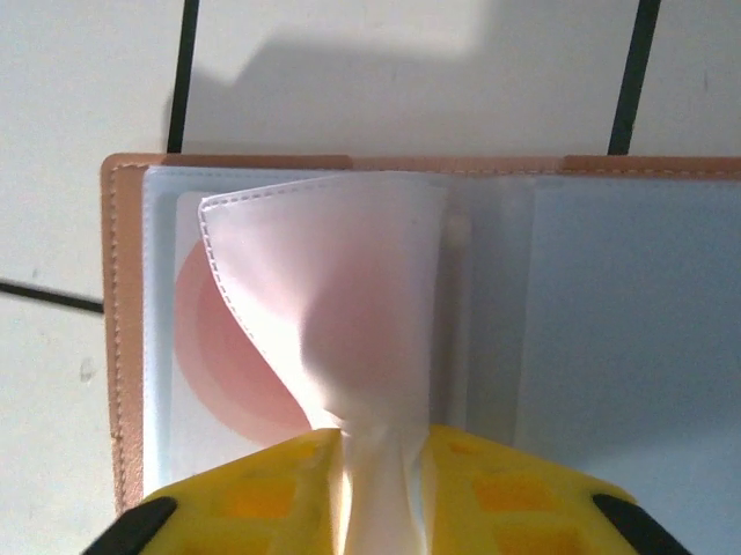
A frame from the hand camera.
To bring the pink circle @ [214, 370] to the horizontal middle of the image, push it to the right.
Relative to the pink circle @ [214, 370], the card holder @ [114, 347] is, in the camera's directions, 2.9 cm to the left, 0.4 cm up and 0.8 cm forward.
